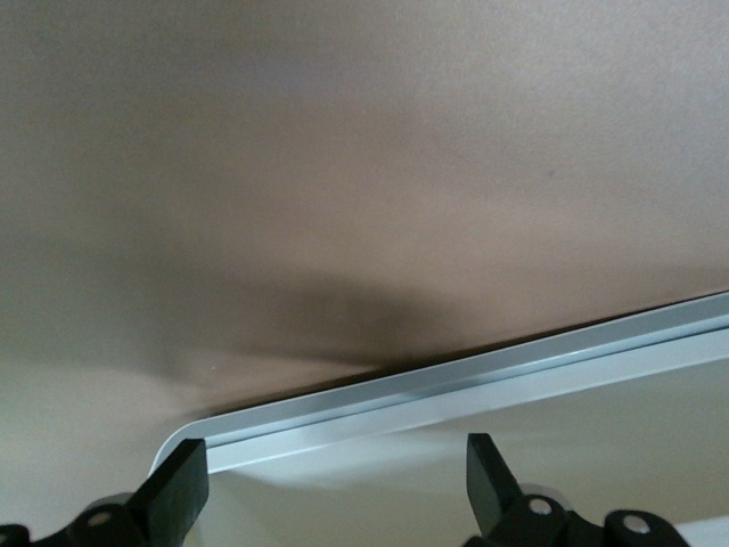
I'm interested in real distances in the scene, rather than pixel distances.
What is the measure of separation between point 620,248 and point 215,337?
0.505 ft

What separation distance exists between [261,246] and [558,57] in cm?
10.5

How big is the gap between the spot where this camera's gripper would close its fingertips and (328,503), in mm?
54

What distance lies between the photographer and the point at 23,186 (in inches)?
5.27

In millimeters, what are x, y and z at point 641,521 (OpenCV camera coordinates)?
(59, 53, 95)

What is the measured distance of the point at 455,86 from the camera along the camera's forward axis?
121 mm

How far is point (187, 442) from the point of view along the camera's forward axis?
0.471 feet

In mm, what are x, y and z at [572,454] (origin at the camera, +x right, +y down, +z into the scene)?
(89, 77, 192)

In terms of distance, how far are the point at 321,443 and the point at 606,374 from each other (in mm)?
110

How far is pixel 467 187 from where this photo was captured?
0.14 meters

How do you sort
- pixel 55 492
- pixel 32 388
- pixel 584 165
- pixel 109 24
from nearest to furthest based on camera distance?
pixel 109 24, pixel 584 165, pixel 32 388, pixel 55 492

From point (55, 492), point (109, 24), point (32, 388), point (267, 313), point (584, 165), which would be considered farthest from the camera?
point (55, 492)

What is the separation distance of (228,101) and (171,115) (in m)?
0.02

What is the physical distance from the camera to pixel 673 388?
0.17 metres

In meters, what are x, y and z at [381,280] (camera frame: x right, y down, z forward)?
(0.005, 0.001, 0.160)

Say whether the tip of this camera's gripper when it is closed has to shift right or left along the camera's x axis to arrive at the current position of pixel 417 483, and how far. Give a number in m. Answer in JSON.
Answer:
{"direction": "right", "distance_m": 0.032}

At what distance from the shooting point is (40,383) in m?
0.19

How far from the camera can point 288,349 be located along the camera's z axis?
0.18 meters

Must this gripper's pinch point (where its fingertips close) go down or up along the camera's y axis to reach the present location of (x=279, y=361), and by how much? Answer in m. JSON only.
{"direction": "up", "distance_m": 0.028}

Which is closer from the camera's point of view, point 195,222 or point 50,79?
point 50,79

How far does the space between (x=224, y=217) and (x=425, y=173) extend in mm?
65

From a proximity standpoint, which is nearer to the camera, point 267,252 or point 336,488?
point 267,252

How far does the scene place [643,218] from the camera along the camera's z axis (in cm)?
14.8

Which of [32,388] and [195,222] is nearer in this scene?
[195,222]

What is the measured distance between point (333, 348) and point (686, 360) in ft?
0.43

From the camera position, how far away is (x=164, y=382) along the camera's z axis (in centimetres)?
18.9

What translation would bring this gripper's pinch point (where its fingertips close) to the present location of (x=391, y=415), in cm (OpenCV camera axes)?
(1.9, -1.0, 0.6)
